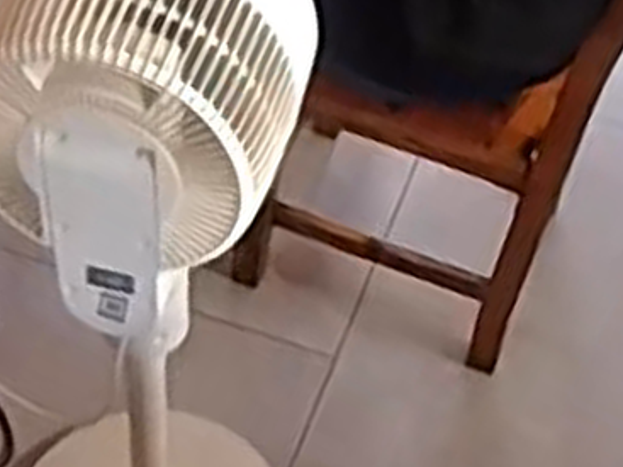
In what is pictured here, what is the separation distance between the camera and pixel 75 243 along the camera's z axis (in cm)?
111.1

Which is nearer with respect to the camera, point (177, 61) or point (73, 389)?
point (177, 61)

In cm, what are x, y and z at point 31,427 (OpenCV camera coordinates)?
(-36.9, 25.5, 178.7)

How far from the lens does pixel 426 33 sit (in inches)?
54.09

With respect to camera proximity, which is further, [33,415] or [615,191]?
[615,191]

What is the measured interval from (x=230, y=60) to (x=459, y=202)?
3.641 ft

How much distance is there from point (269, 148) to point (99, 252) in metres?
0.164

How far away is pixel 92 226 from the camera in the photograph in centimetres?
109.5

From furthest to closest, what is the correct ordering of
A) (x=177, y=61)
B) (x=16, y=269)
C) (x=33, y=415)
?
(x=16, y=269), (x=33, y=415), (x=177, y=61)

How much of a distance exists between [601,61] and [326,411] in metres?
0.638

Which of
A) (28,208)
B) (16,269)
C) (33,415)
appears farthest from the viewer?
(16,269)

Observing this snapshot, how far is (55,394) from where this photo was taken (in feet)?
6.614

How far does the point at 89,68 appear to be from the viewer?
0.977 metres

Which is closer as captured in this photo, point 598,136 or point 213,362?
point 213,362

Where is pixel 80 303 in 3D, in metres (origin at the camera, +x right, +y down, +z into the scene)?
(-0.199, 0.060, 1.173)

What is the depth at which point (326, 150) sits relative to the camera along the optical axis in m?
2.148

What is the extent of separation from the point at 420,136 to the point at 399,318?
0.384 metres

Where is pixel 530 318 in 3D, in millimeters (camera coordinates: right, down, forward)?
(330, 128, 2051)

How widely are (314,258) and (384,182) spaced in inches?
8.63

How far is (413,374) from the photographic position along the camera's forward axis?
1.866 m

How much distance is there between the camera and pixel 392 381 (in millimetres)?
1860

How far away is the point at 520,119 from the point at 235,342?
1.803ft

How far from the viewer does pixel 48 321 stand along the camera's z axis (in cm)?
201.4
